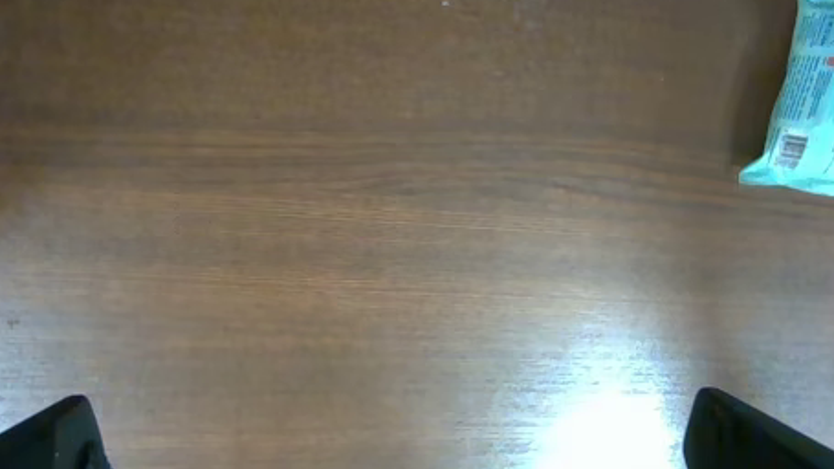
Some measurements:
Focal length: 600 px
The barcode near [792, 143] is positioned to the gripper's right.
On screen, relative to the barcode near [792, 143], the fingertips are lower.
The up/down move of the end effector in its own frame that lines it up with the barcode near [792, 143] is 4.9 cm down.
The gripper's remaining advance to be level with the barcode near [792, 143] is 28.0 cm.
